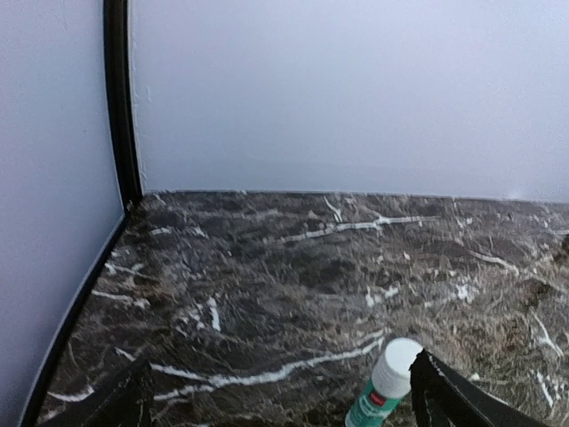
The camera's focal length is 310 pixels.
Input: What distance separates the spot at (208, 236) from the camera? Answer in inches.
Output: 14.3 inches
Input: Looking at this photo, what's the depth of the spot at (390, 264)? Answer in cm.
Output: 33.2 centimetres
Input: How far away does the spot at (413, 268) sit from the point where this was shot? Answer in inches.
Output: 12.9 inches
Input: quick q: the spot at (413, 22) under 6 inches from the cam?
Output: No
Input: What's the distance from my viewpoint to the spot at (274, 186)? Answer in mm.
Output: 512 millimetres
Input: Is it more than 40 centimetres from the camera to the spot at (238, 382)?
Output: No
